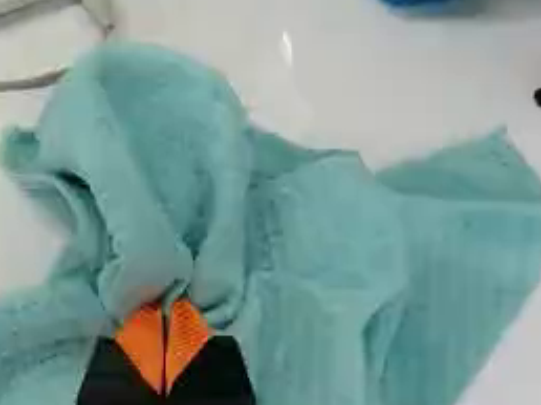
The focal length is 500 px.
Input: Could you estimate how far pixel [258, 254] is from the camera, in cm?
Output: 20.1 cm
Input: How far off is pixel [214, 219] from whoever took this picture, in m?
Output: 0.178 m
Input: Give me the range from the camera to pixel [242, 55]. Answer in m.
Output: 0.282 m
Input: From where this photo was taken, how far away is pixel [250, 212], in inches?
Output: 8.1 in
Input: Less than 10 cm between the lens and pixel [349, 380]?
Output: no
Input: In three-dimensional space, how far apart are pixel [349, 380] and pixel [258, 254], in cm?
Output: 5.7 cm
